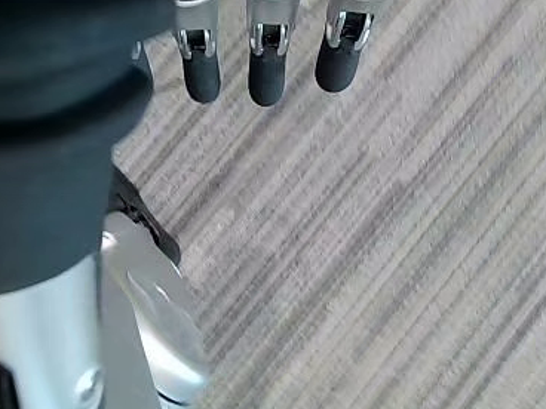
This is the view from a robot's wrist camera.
Question: Quick one: depth of pixel (x=325, y=234)?
Answer: 573 mm.

Question: How far apart are pixel (x=339, y=306) and pixel (x=193, y=116) in real space, point to point?
Answer: 288 mm.

Question: Give me the depth of pixel (x=313, y=340).
Answer: 574 mm.

Question: Who's farther from the camera here, pixel (x=94, y=209) or pixel (x=193, y=116)?
Answer: Pixel (x=193, y=116).

Question: Please determine whether pixel (x=339, y=306) is closer to the camera than pixel (x=30, y=380).
Answer: Nope.

Question: Given 100 mm, is pixel (x=168, y=387) nearer the camera than that?
Answer: Nope.

